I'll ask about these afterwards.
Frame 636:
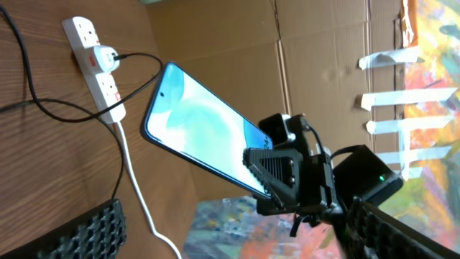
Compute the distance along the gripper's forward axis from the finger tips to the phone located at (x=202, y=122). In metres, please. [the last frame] 0.12
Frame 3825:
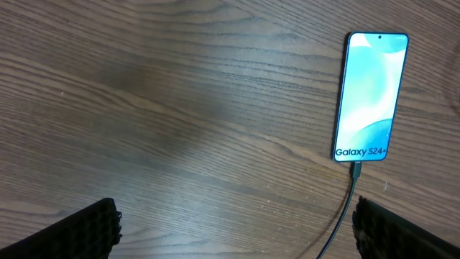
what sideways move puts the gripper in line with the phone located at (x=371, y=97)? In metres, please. right: 0.17
